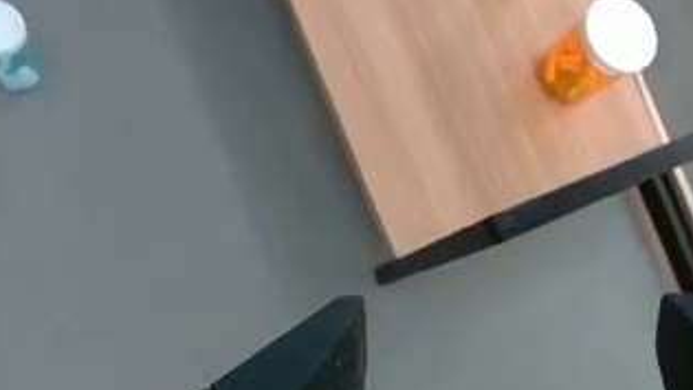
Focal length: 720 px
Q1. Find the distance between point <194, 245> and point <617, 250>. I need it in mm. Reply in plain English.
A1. ~266 millimeters

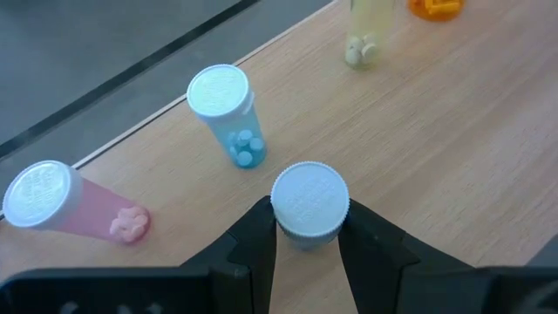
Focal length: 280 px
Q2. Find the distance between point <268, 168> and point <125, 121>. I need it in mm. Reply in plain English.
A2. ~1223 millimeters

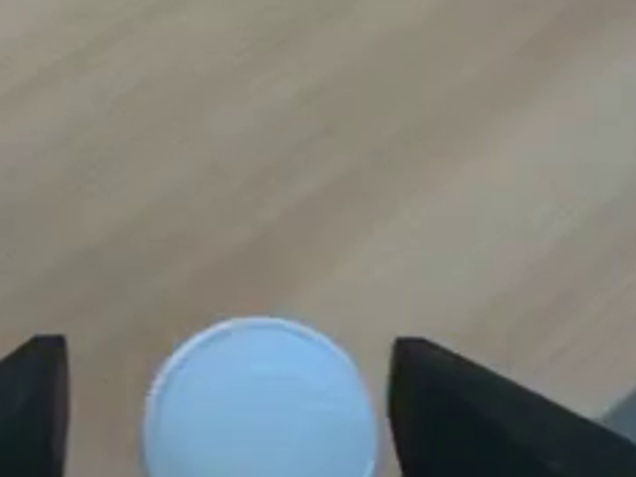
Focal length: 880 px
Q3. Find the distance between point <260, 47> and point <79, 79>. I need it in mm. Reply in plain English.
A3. ~35 millimeters

